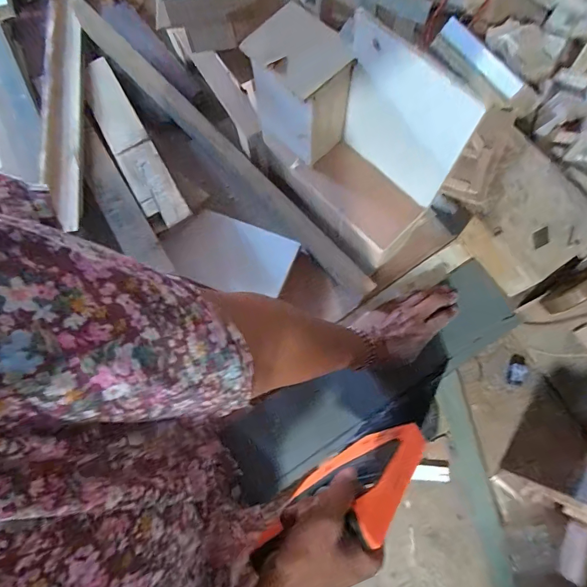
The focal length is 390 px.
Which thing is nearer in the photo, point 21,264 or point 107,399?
point 21,264

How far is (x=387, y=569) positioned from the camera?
42.37 inches

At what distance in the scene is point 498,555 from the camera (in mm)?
1043

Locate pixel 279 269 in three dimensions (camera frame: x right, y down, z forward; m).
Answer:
(-0.018, -0.031, 0.509)

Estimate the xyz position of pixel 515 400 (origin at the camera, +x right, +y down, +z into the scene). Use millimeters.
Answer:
(690, 333, 1199)

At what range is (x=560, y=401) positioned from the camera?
118.7 cm

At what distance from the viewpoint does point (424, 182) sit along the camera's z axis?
378 millimetres

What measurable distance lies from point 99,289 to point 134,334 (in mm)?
23

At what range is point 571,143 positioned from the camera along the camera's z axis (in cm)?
49.4

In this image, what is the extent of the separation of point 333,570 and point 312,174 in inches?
14.02

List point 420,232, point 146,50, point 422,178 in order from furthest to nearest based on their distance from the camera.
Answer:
point 146,50 > point 420,232 > point 422,178

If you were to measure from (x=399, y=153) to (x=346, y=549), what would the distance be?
34.6cm

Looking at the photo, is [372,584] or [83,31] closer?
[83,31]

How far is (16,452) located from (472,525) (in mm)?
1261

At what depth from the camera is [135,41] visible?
0.605 metres

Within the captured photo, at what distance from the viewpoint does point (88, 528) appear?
169mm

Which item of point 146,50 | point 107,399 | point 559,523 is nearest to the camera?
point 107,399

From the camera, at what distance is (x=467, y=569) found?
105.3 centimetres

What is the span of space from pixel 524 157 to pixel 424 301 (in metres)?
0.215

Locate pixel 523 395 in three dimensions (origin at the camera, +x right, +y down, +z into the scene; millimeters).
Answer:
(714, 317, 1201)

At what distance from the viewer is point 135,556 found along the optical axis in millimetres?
191

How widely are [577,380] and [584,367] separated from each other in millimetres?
52

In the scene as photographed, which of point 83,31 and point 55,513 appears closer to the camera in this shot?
point 55,513
